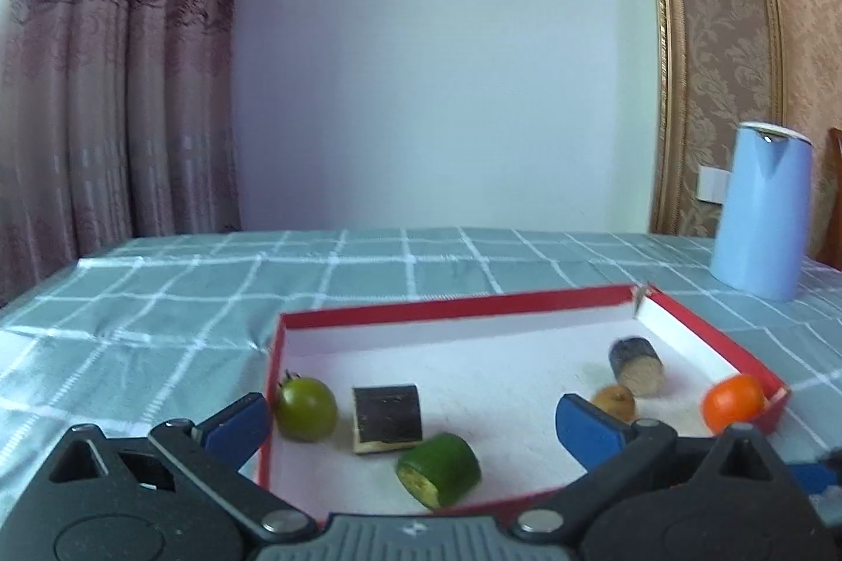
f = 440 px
- Which direction, left or right, would the dark cylindrical chunk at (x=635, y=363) need to go to end up on the other side of the green fruit at (x=304, y=410) as seen by the camera?
A) right
B) left
- B) left
- If this photo were rotated a quarter turn clockwise, would the dark cylindrical chunk end up above or below the green fruit at (x=304, y=410)?
A) below
B) above
- A) below
